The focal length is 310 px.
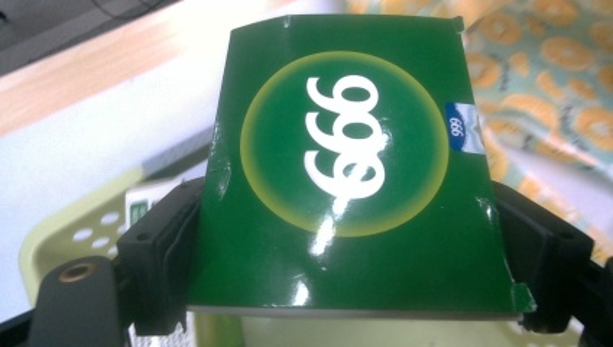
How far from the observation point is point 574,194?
0.837 ft

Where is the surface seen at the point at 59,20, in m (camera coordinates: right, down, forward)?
(-0.978, -0.606, 1.234)

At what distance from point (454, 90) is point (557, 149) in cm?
25.9

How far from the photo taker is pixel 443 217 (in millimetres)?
69

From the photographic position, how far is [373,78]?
0.082 m

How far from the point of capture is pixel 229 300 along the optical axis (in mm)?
65

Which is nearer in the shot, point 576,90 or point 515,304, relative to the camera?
point 515,304

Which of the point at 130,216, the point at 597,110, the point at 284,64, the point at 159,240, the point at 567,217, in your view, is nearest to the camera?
the point at 159,240

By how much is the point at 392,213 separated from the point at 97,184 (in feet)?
0.877

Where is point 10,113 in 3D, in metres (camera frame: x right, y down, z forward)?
(-0.276, -0.056, 0.291)

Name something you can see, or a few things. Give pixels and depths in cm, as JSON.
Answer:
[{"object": "box", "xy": [346, 166], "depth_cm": 7.3}]

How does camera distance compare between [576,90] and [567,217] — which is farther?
[576,90]

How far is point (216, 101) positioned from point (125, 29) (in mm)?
165

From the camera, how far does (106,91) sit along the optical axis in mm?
295

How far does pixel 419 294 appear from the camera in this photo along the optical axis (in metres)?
0.063

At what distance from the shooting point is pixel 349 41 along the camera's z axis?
8.6 centimetres

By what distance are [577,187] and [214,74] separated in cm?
33.6

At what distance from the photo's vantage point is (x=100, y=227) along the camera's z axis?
17.2 centimetres
